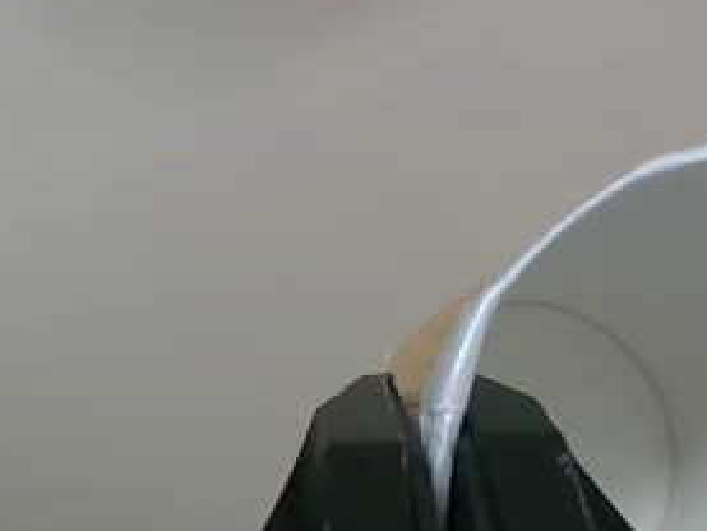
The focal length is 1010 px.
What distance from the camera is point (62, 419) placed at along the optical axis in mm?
195

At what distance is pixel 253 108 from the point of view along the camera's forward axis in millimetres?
211

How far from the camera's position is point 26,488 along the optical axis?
0.191 metres

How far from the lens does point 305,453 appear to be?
0.076 metres

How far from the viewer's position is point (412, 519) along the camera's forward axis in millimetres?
69

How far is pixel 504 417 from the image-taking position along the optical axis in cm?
7.8

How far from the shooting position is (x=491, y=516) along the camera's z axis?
2.76 inches

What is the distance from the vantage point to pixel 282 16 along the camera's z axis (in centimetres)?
21.4

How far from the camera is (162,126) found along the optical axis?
20.6 cm
